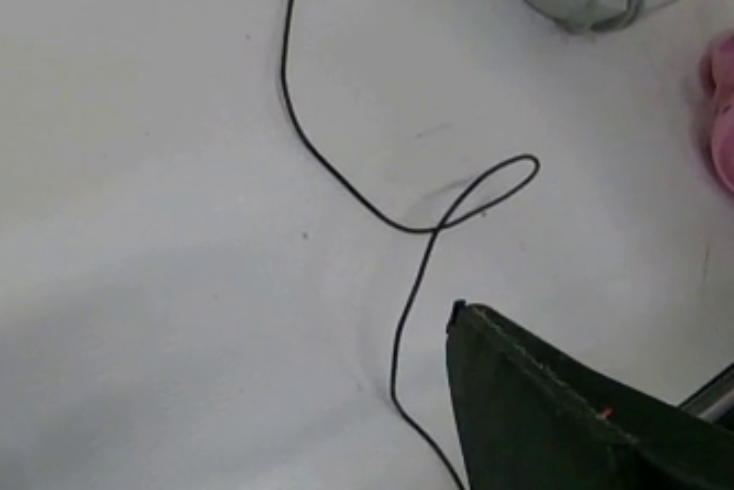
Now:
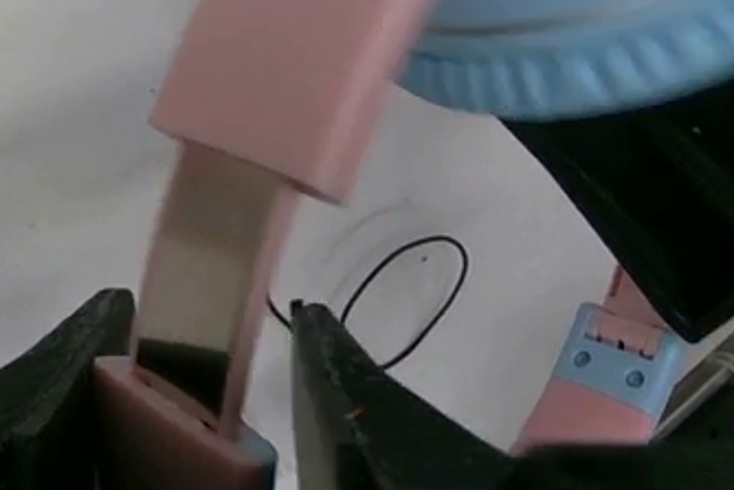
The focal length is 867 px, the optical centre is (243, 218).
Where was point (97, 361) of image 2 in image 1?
on the gripper
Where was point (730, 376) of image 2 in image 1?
out of view
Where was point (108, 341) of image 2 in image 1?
on the gripper
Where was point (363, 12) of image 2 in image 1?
out of view
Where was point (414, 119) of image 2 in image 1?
[469, 92]
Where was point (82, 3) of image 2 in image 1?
out of view
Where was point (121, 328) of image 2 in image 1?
on the gripper
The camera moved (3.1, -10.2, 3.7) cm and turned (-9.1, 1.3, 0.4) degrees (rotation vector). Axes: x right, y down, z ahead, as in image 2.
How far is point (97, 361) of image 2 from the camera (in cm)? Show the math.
Same point in image 1: it moves with the camera, so can't triangulate
Depth ≈ 11.6 cm
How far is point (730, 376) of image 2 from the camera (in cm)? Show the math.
Same point in image 1: out of view, so can't triangulate
Depth ≈ 58.7 cm
